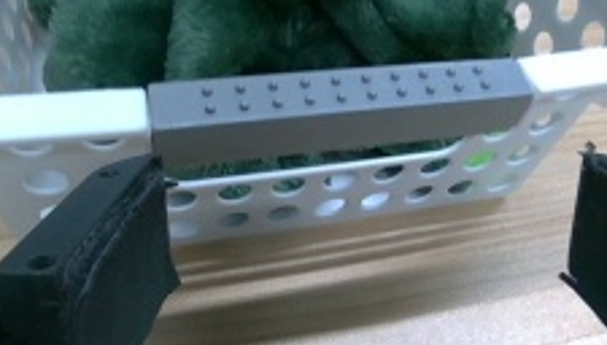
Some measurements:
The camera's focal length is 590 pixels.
camera-to-pixel (x=171, y=314) minus camera-to-pixel (x=192, y=76)? [m]
Answer:
0.023 m
Checking: how far is the white basket at (x=602, y=14) from my camera right now? [m]
Answer:
0.155 m
What distance separates pixel (x=597, y=111) from the white basket at (x=602, y=14)? [m]
Answer:
0.088 m
For pixel (x=109, y=76) and pixel (x=597, y=111), whose distance to the camera is larger?
Answer:
pixel (x=597, y=111)
how far is it pixel (x=352, y=84) to pixel (x=171, y=314)
[m]
Answer:
0.086 m
Tell me how far into the scene pixel (x=87, y=66) sits, measured from the camera. [m]
Answer:
0.151 m
